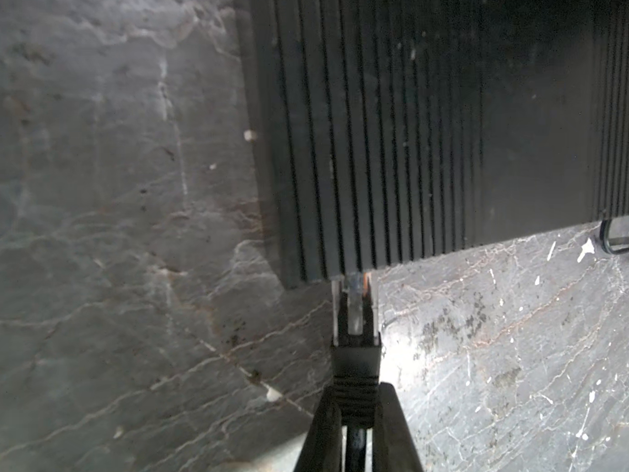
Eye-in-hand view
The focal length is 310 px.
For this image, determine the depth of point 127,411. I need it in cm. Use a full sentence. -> As far as I can tell, point 127,411 is 8.5 centimetres from the camera.
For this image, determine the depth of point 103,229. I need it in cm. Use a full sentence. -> As far as I can tell, point 103,229 is 7.8 centimetres from the camera.
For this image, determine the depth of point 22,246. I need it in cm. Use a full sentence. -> As far as I can tell, point 22,246 is 7.5 centimetres from the camera.
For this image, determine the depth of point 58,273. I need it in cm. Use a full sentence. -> As far as I can tell, point 58,273 is 7.7 centimetres from the camera.
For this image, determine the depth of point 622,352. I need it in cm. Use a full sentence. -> As far as I can tell, point 622,352 is 13.7 centimetres from the camera.
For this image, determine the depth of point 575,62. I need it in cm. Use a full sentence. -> As far as I can tell, point 575,62 is 7.3 centimetres from the camera.
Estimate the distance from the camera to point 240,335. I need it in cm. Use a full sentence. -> The distance between the lens and point 240,335 is 8.9 centimetres.
